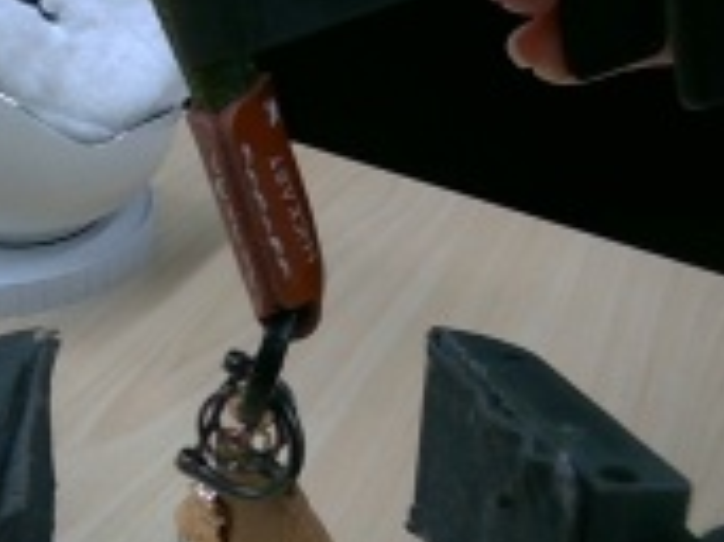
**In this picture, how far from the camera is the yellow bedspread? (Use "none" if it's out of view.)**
none

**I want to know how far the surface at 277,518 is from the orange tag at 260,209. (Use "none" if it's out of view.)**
5.4 centimetres.

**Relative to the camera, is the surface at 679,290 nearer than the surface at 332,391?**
No.

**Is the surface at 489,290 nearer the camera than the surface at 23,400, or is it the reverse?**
The surface at 23,400.

